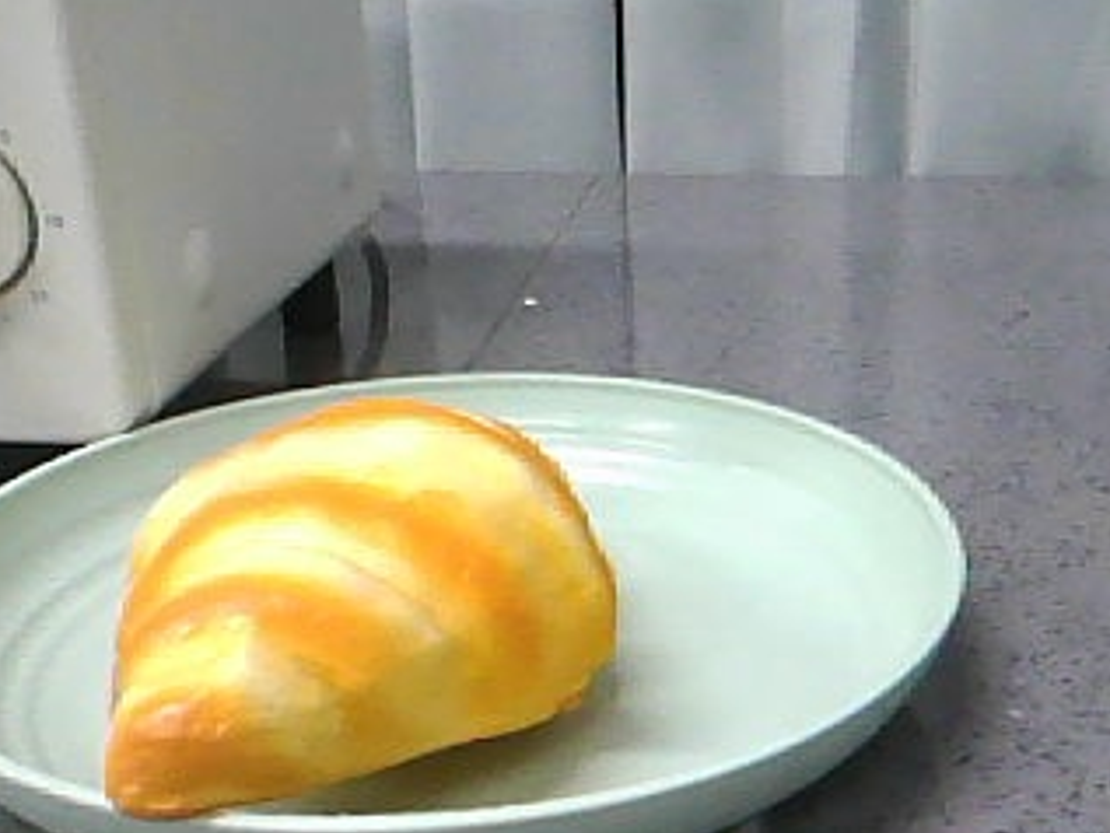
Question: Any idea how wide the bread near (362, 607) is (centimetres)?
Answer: About 8.0 cm

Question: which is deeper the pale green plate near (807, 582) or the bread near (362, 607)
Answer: The pale green plate

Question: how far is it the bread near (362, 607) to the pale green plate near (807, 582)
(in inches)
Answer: About 5.0 in

